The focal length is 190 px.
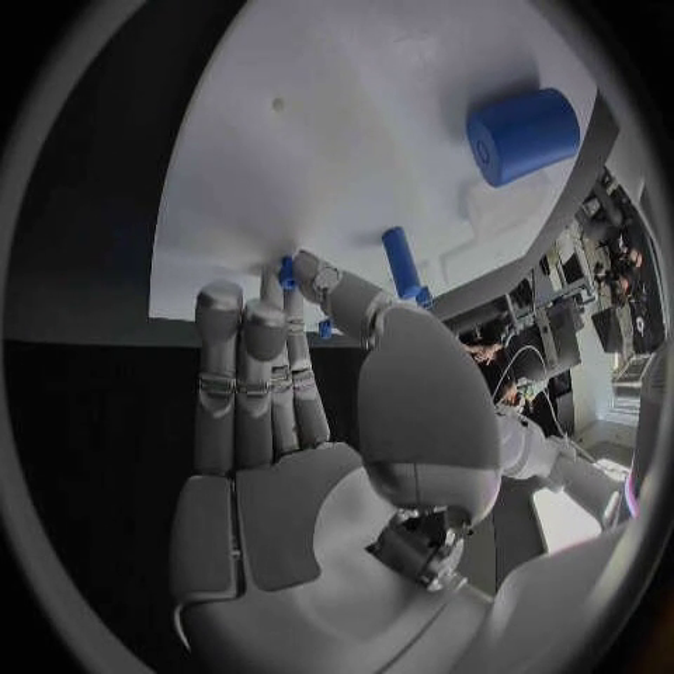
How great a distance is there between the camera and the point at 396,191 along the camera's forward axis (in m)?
0.100

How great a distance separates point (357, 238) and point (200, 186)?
0.353 feet

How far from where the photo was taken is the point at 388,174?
89 millimetres

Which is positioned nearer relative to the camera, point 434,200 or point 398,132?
point 398,132

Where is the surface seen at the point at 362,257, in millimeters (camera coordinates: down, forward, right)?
(-56, 160, 28)

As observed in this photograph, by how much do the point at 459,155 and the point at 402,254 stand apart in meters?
0.065

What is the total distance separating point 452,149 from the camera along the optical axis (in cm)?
7.4

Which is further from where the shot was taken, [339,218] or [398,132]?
[339,218]

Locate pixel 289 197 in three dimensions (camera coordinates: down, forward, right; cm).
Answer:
(-5.9, 8.8, -2.2)

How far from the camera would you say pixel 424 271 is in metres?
0.211

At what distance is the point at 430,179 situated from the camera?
0.304ft

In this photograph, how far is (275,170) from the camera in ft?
0.233

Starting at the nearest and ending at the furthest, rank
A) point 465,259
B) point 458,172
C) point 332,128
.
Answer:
1. point 332,128
2. point 458,172
3. point 465,259

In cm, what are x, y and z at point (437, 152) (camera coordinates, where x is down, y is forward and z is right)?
(-8.2, 7.6, 5.9)

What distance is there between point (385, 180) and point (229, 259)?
10.7 cm

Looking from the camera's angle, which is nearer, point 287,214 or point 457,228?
point 287,214

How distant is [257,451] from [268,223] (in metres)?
0.098

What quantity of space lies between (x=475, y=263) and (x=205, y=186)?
30.6cm

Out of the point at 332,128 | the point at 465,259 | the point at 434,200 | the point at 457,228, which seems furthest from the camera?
the point at 465,259

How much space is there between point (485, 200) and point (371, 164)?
0.111 meters

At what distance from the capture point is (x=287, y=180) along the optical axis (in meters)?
0.078

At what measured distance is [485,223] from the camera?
0.448ft

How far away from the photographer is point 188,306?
145mm
